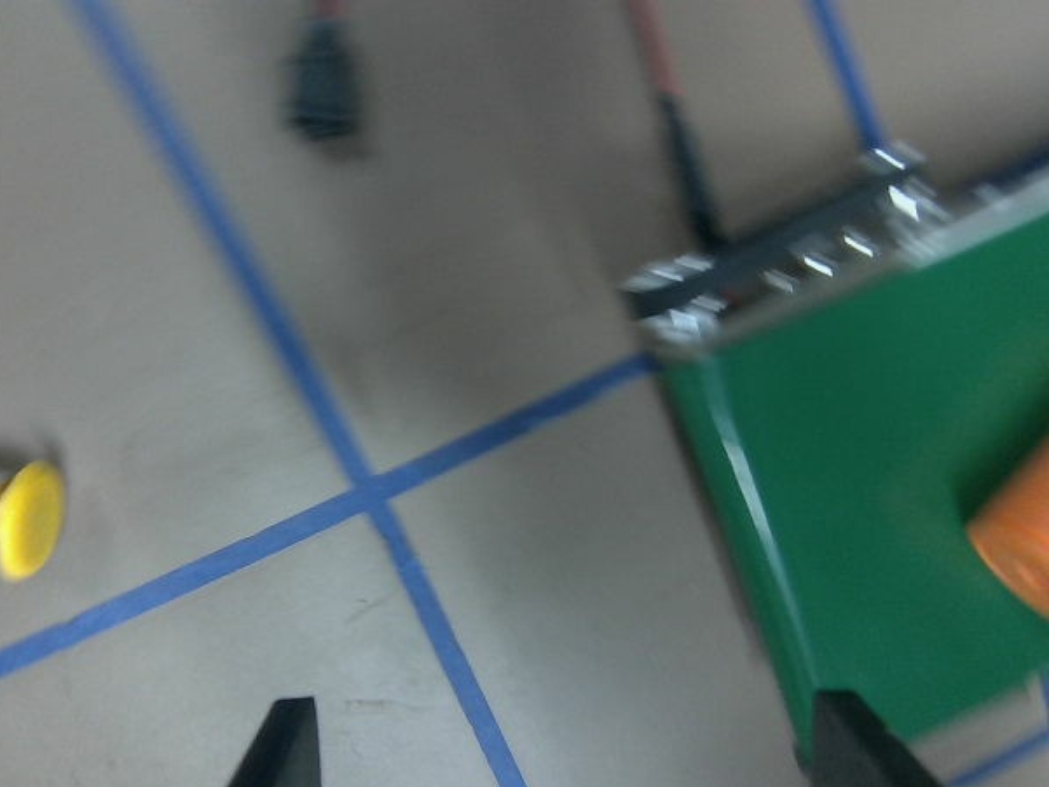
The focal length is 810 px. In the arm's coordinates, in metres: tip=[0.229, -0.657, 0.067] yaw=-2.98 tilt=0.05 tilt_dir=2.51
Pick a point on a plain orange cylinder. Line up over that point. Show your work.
Plain orange cylinder: at (1007, 533)
Going straight down, the gripper lands at: (518, 518)
Error right in the picture ≈ 0.160 m
Error up in the picture ≈ 0.000 m
Picture right, in the arm's axes = (cos(yaw), sin(yaw)) = (cos(-2.98), sin(-2.98)) = (-0.987, -0.161)
Picture up, in the arm's axes = (-sin(yaw), cos(yaw)) = (0.161, -0.987)
Move = error right * picture right + error up * picture up = 0.160 * (-0.987, -0.161) + 0.000 * (0.161, -0.987) = (-0.158, -0.026) m
New position = tip + move = (0.229, -0.657) + (-0.158, -0.026) = (0.071, -0.683) m
Length of the move = sqrt((-0.158)^2 + (-0.026)^2) = 0.160 m
Lined up before the move (within 0.02 m)? 0.160 >= 0.02, so no
